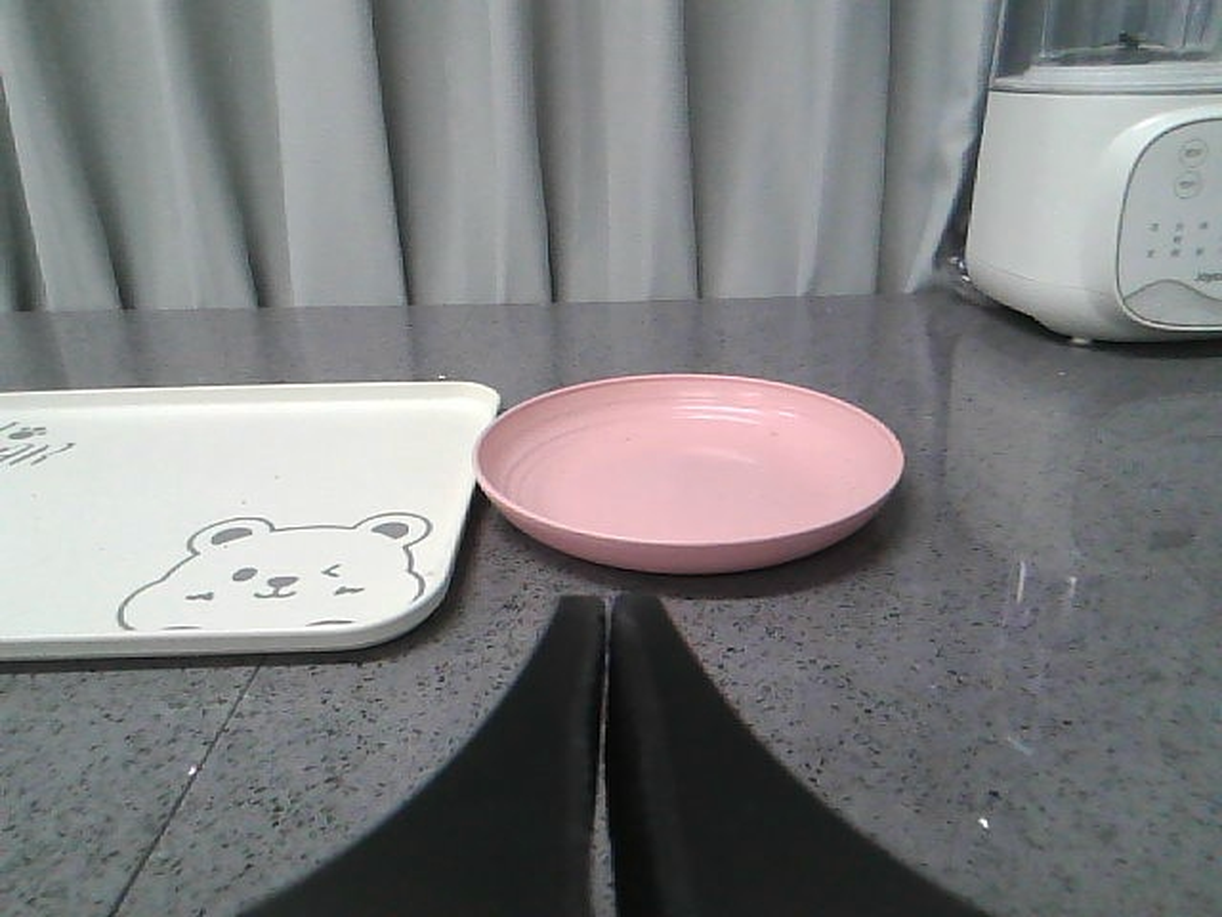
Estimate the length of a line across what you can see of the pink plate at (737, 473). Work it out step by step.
Actual span ≈ 18.4 cm
Edge pixels: (476, 473), (900, 473)
Span in pixels = 900 − 476 = 424 px
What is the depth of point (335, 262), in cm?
81.5
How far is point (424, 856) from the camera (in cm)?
6.4
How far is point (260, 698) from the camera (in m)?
0.32
